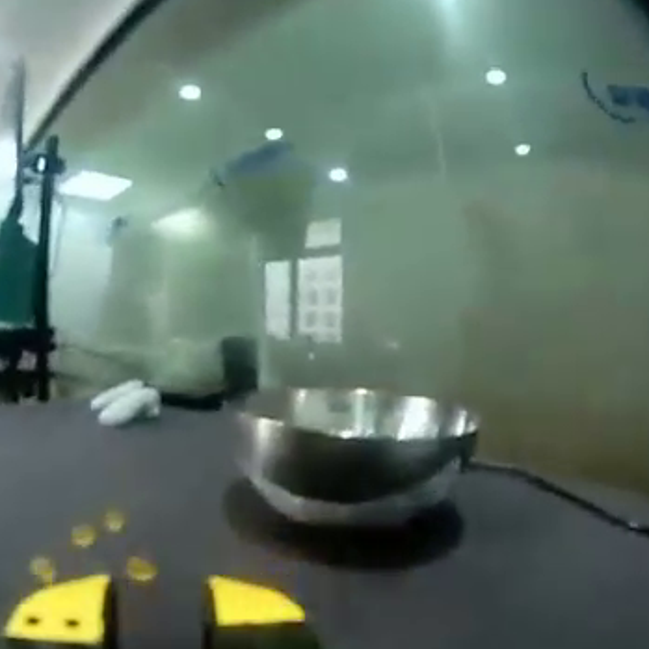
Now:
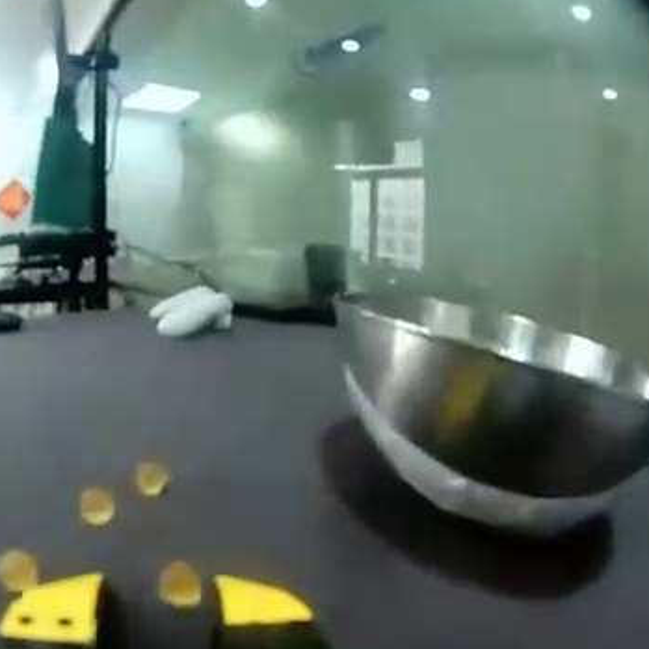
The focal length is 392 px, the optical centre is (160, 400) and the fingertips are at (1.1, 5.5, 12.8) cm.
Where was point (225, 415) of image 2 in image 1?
[157, 483]
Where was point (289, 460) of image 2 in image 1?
[205, 507]
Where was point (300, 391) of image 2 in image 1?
[213, 462]
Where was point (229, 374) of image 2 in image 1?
[159, 453]
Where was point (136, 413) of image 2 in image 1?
[92, 484]
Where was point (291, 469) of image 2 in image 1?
[203, 513]
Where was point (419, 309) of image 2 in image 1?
[286, 401]
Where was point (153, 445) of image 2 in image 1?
[103, 502]
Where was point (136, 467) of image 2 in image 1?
[100, 516]
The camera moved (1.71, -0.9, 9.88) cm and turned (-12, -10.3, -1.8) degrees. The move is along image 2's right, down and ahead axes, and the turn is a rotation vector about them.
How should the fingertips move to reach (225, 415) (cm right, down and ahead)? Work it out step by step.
In image 1: (157, 483)
Lens distortion: too large to triangulate
Estimated depth: about 27.1 cm
Right of the camera = (x - centre x) * depth / focal length = (225 - 160) * 27.1 / 392 = 4.5 cm
Down from the camera = (y - centre y) * depth / focal length = (415 - 400) * 27.1 / 392 = 1.0 cm
From the fingertips = (right, down, depth) - fingertips = (4.5, 1.0, 27.1) - (1.1, 5.5, 12.8) = (3.4, -4.5, 14.3) cm
Between the fingers? no
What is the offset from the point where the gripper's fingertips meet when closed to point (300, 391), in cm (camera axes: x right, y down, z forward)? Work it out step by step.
In image 1: (213, 462)
Lens distortion: too large to triangulate
Estimated depth: about 31.4 cm
Right of the camera: about 11.7 cm
Down from the camera: about -0.8 cm
From the fingertips = (right, down, depth) - fingertips = (11.7, -0.8, 31.4) - (1.1, 5.5, 12.8) = (10.6, -6.3, 18.6) cm
Between the fingers? no
